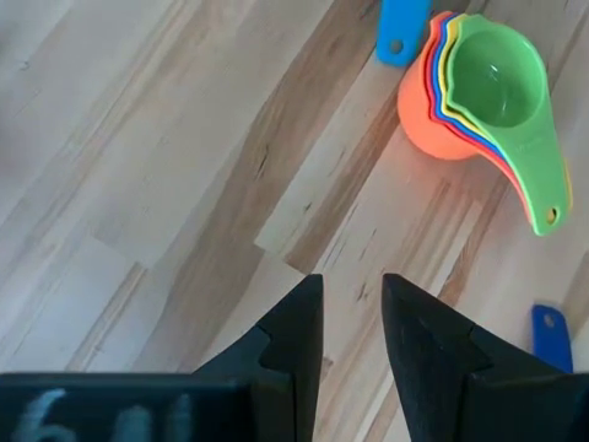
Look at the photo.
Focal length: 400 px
the surface at (231,312) distance from lens (centimetres): 26.0
viewer distance to the surface at (355,395) (centimetres): 26.5
3D distance between the surface at (490,69) and the surface at (367,58) (centimetres): 8.6
the surface at (64,361) observed depth (centimetres): 24.4
distant one of the surface at (567,258), the surface at (490,69): surface at (567,258)
the surface at (201,240) camera range (centimetres): 26.1
range to the surface at (367,58) (centimetres): 28.9
